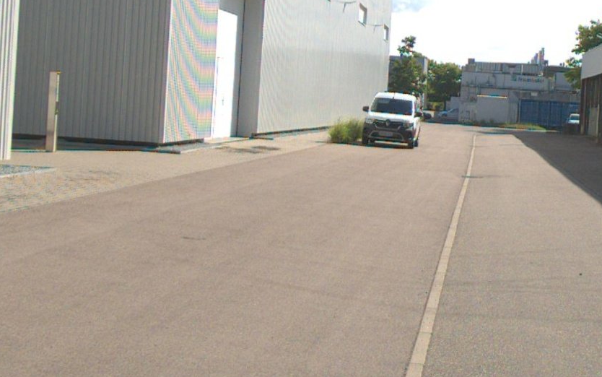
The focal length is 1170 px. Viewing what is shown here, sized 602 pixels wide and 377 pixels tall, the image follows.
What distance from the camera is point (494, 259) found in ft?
40.0

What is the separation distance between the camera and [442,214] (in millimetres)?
16883

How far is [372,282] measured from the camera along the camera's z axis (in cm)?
1037

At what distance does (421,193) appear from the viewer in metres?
20.7

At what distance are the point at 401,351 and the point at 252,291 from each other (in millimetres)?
2112

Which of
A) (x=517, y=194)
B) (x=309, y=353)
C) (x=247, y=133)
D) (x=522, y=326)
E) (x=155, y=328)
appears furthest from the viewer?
(x=247, y=133)

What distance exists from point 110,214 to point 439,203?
663cm

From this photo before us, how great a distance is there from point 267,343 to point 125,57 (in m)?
19.9

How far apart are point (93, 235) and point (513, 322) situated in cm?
496

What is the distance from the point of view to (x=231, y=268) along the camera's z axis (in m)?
10.5

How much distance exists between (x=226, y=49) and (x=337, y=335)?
90.6 ft

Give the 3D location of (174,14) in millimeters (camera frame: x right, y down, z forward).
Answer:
(-2832, -3761, 26728)

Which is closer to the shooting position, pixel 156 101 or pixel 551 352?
pixel 551 352

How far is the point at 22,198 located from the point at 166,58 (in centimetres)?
1234

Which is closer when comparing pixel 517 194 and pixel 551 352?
pixel 551 352

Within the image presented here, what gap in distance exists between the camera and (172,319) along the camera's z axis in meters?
8.08

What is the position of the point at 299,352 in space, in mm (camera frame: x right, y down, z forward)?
(-4, 974, 7448)

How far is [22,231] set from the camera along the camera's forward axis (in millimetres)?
11889

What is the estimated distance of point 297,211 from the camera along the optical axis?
1586 centimetres

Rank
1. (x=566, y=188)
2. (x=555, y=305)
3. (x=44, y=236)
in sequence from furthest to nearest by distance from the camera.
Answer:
(x=566, y=188), (x=44, y=236), (x=555, y=305)

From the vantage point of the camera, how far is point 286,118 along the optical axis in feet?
140

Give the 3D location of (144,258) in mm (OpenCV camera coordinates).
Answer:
(-1368, 585, 10680)

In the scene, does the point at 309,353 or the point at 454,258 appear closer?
the point at 309,353
